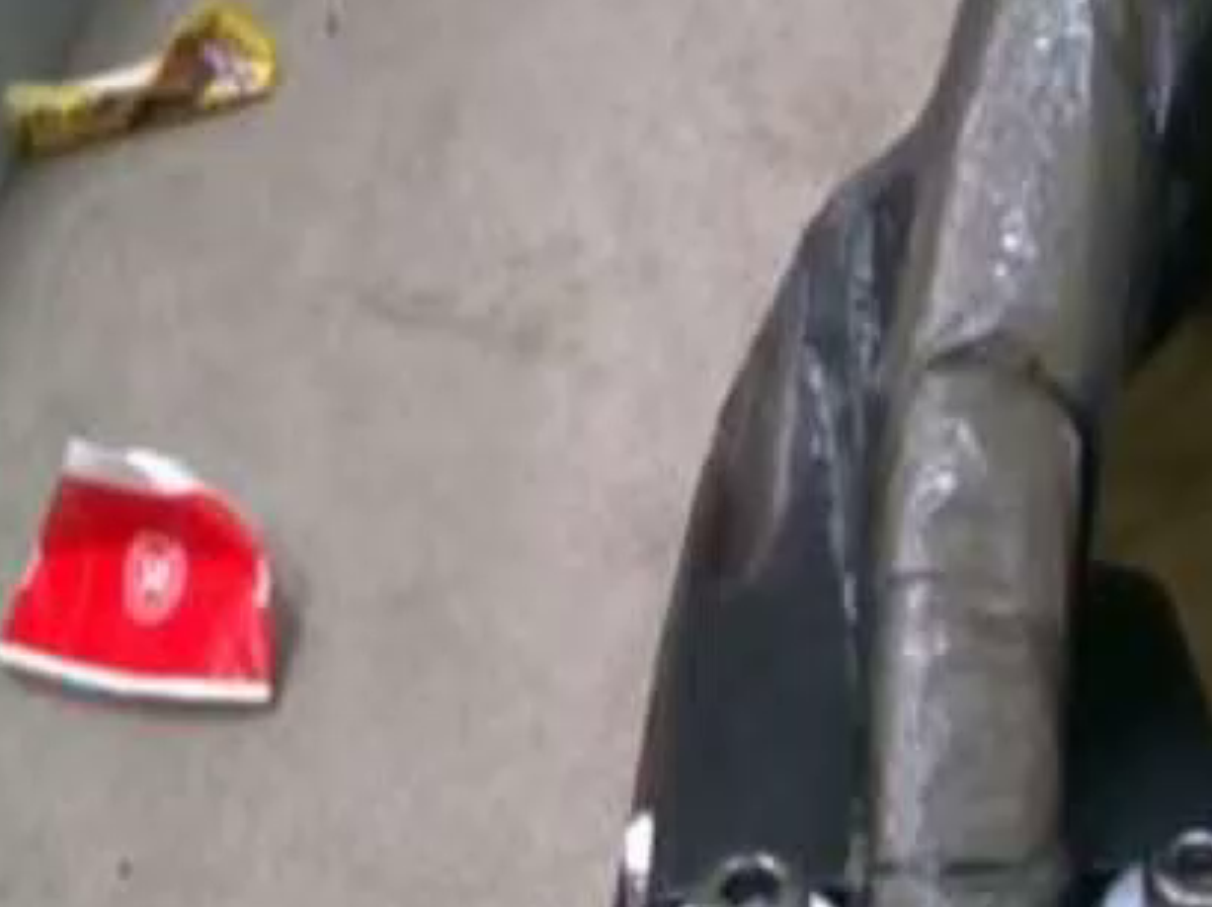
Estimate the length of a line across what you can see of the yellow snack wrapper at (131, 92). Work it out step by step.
True size ≈ 19.7 cm
Edge pixels: (16, 143), (269, 33)
Size in the image = √((269 - 16)² + (143 - 33)²) = 276 px
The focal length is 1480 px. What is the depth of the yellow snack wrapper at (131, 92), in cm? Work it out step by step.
Depth = focal length × true size / size in the image = 1480 × 19.7 / 276 = 105.6 cm
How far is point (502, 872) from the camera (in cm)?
66.2
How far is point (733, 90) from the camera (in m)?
1.02
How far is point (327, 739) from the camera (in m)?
0.72
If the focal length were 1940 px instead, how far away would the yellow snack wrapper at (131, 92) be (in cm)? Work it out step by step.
Depth = focal length × true size / size in the image = 1940 × 19.7 / 276 = 138.5 cm
